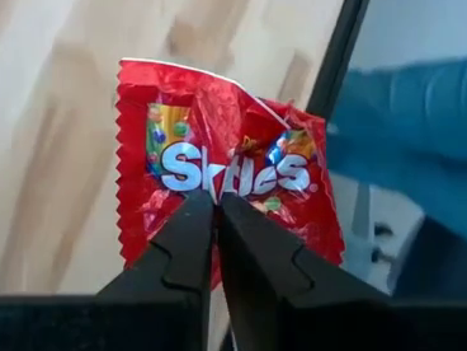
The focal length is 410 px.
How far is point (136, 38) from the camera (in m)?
0.19
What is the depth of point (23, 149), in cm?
16.5
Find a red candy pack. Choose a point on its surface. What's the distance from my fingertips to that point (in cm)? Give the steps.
Where the fingertips would meet: pixel (215, 209), depth ≈ 11.0 cm
Red candy pack: pixel (217, 140), depth ≈ 10.4 cm
Ahead = object depth - fingertip depth = 10.4 - 11.0 = -0.6 cm
Right of the fingertips ≈ 0.0 cm
Down from the fingertips ≈ -1.8 cm
Total distance = √(ahead² + right² + down²) = √((-0.6)² + 0.0² + (-1.8)²) = 1.9 cm
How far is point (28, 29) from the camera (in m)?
0.16
